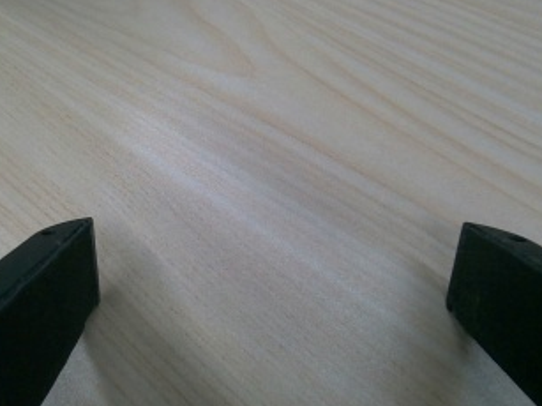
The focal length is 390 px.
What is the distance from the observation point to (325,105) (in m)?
0.129

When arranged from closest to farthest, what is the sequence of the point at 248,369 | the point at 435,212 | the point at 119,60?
the point at 248,369, the point at 435,212, the point at 119,60

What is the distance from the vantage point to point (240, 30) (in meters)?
0.145

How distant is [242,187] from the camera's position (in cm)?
11.2

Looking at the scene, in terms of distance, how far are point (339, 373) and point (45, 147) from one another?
0.348ft

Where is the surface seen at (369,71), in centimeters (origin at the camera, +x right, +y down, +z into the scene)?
(3.4, -4.6, 13.8)

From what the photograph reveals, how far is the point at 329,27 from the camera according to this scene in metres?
0.148

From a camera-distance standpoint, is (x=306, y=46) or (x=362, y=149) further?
(x=306, y=46)

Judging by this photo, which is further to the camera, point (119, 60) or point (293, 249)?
point (119, 60)

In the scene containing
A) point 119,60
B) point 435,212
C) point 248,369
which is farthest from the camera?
point 119,60

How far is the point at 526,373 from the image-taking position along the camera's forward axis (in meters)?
0.069

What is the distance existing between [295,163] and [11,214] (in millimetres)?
84

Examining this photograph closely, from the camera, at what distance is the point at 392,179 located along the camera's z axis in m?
0.117

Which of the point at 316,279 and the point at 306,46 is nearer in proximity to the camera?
the point at 316,279

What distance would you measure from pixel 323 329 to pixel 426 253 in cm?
3.5

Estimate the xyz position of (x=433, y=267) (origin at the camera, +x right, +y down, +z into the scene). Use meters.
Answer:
(0.042, 0.017, 0.104)

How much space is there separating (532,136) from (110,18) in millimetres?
154

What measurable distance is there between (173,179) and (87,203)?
2.6 centimetres

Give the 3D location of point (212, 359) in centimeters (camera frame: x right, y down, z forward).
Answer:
(-1.4, 3.7, 8.8)

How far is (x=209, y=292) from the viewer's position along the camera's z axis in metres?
0.096

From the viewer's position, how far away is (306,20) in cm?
15.0

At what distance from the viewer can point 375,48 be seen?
144 millimetres
